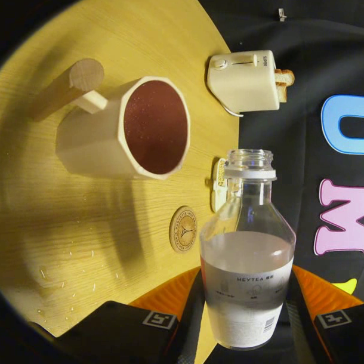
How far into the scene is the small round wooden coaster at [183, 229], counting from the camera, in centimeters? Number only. 32.6
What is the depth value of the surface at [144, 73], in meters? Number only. 0.245
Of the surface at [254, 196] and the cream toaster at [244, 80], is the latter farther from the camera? yes
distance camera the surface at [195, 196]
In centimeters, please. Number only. 38.3
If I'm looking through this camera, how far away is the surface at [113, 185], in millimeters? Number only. 228
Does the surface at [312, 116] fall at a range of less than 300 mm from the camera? no
